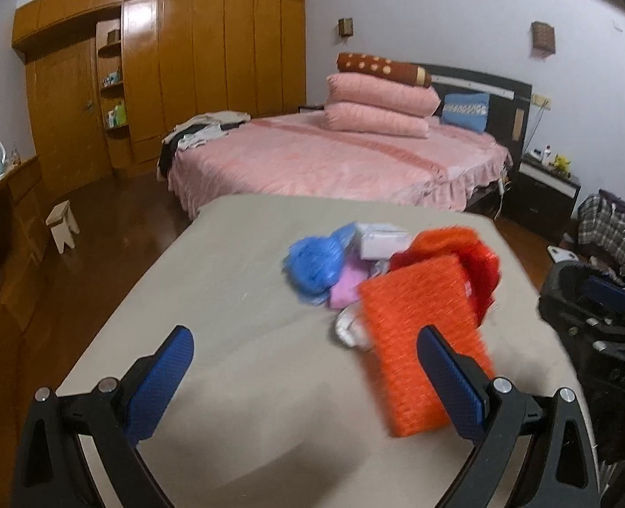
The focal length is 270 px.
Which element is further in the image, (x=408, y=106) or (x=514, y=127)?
(x=514, y=127)

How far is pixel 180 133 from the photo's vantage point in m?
1.385

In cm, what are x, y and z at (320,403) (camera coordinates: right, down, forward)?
(0.7, 12.5, 20.4)

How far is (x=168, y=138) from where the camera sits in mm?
1391

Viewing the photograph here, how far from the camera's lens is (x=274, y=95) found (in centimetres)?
305.6

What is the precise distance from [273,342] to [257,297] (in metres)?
0.069

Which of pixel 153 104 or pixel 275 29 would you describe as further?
pixel 275 29

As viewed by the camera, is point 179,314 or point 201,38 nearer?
point 179,314

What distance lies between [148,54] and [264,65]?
4.729 feet

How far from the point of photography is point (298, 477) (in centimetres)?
15.0

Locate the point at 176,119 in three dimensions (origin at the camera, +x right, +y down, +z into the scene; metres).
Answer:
(-1.476, -1.473, 2.445)

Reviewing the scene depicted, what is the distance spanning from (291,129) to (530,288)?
1468mm

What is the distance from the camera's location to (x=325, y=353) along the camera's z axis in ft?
0.812

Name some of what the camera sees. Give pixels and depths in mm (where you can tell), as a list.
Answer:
- small stool [63, 225]
- pink bed [339, 163]: 899 mm
- blue plastic bag [313, 269]: 294 mm
- pink scrap [348, 287]: 293 mm
- beige-covered table [238, 318]: 282 mm
- orange foam mesh [407, 318]

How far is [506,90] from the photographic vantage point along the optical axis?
4.632 ft

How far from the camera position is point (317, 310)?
0.293m

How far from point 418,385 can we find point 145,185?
2751 millimetres

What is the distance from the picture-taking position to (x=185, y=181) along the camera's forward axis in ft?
4.134
